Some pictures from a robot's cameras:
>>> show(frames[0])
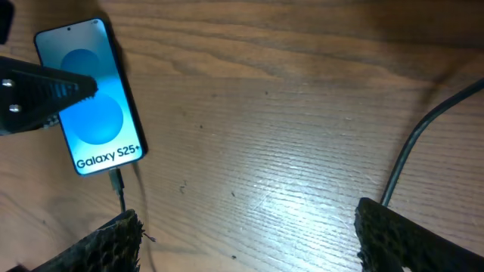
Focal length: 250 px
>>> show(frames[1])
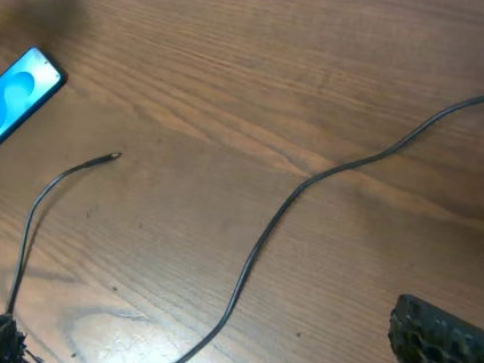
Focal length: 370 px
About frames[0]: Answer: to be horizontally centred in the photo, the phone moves right.
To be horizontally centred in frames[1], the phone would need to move right.
